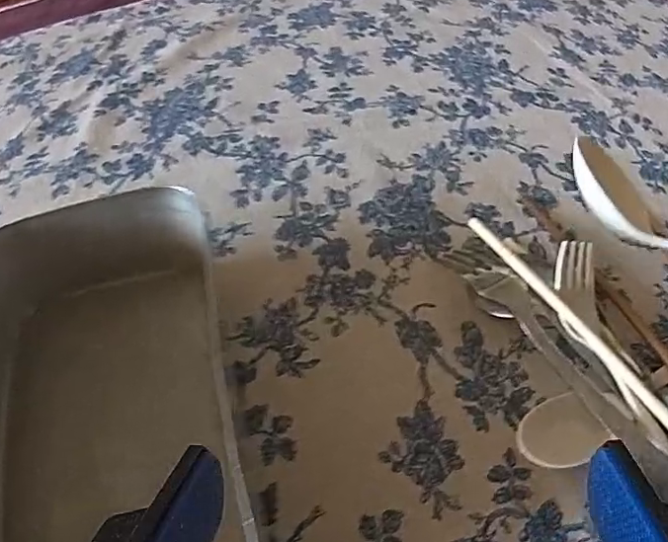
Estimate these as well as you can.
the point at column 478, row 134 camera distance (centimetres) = 38.9
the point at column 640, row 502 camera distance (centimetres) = 8.3
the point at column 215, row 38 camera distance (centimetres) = 52.6
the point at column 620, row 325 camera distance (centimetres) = 26.9
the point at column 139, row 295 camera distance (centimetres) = 29.8
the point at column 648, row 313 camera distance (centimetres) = 27.3
